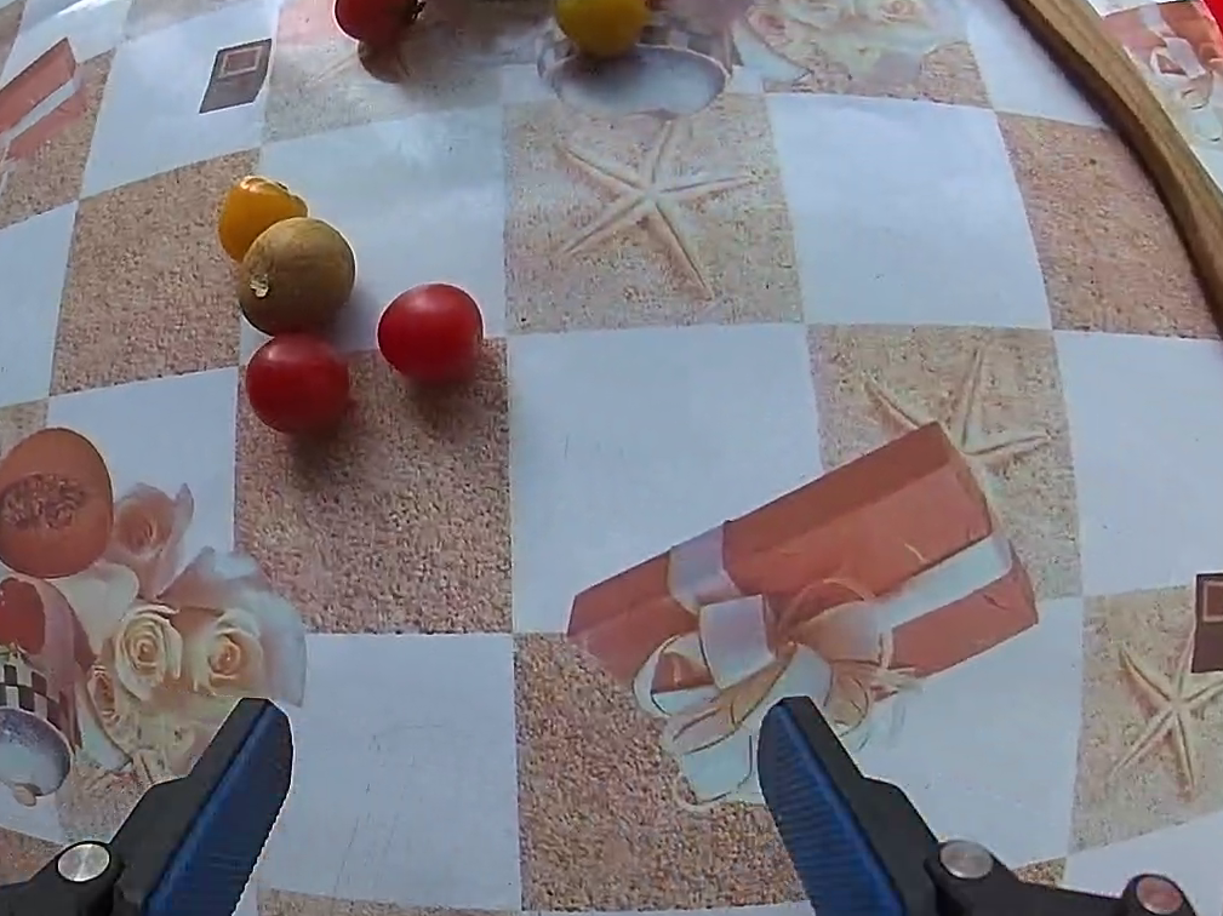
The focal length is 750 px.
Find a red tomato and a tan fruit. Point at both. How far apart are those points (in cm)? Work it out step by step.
Red tomato: pixel (429, 331), depth ≈ 14.3 cm
Tan fruit: pixel (295, 276), depth ≈ 14.3 cm
Offset across the image ≈ 3.1 cm
Depth offset = 14.3 - 14.3 = 0.0 cm
Distance = √(offset across the image² + depth offset²) = √(3.1² + 0.0²) = 3.1 cm
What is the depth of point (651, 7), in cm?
16.1
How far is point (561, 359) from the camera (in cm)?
15.6
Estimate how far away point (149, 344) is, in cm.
17.2
